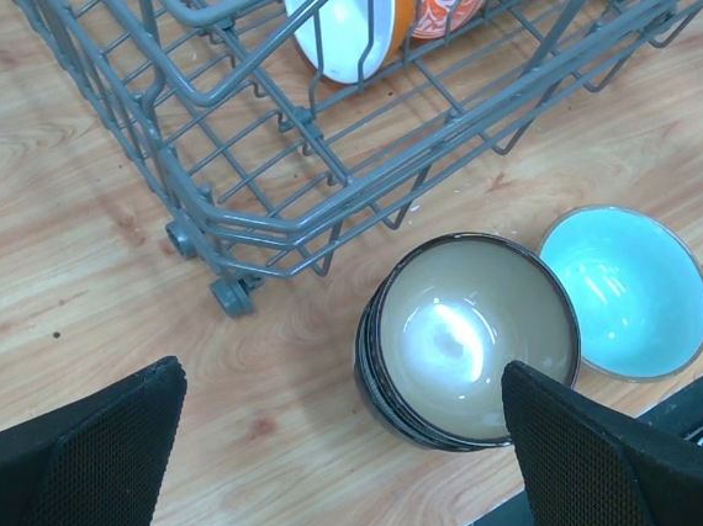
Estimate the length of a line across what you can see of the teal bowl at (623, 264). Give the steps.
Actual size: about 11.7 cm
Edges: (597, 206), (667, 375)
Size in pixels = sqrt((667 - 597)^2 + (375 - 206)^2) = 183 px
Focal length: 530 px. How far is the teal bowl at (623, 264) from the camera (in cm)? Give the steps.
Distance = focal length * actual size / size in pixels = 530 * 11.7 / 183 = 33.9 cm
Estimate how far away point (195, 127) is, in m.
0.408
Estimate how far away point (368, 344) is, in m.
0.277
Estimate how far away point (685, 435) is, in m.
0.376
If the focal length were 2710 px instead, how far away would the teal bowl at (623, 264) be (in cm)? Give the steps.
Distance = focal length * actual size / size in pixels = 2710 * 11.7 / 183 = 173.3 cm
